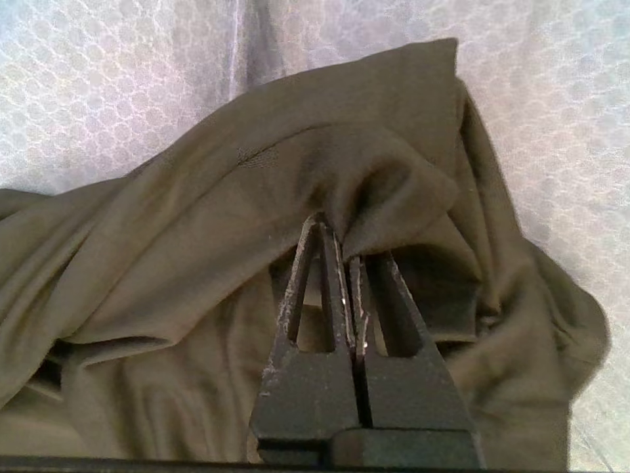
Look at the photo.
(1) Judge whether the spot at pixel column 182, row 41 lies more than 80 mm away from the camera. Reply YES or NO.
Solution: YES.
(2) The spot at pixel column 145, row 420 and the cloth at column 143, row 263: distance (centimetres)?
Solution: My estimate is 6.8 cm.
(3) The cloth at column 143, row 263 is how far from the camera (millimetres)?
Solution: Looks like 152 mm.
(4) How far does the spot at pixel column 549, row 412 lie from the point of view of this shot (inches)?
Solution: Depth: 5.8 in.
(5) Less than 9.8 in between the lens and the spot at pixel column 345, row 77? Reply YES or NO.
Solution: YES.
